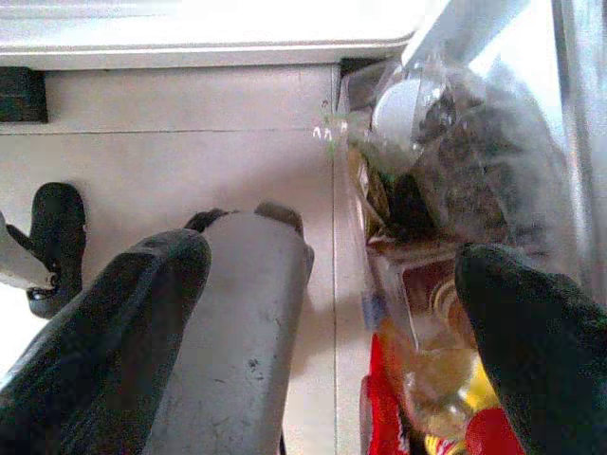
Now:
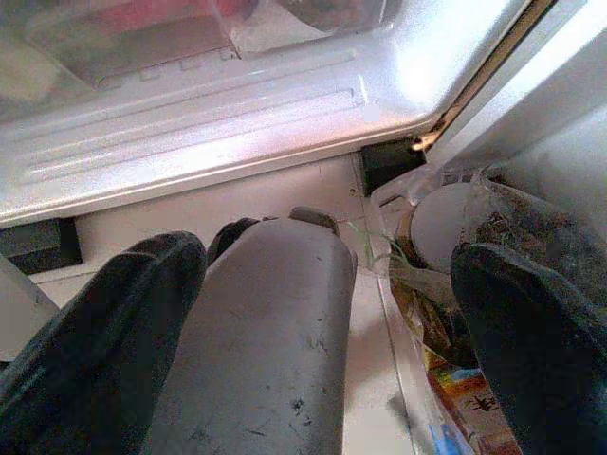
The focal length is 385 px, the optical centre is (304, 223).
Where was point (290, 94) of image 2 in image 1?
out of view
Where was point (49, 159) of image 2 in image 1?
out of view
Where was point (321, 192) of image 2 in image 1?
[293, 98]
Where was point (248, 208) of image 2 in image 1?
[221, 99]
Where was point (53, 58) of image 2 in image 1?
out of view
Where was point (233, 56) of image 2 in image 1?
out of view
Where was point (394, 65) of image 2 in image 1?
out of view
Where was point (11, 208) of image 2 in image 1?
out of view
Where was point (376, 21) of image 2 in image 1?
out of view
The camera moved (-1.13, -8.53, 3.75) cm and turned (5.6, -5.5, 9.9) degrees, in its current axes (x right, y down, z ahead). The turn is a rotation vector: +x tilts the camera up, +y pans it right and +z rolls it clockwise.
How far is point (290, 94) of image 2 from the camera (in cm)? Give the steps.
Match in image 1: out of view, so can't triangulate
Depth by eye ≈ 44.2 cm
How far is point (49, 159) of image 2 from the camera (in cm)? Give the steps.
Match in image 1: out of view, so can't triangulate
Depth by eye ≈ 46.4 cm
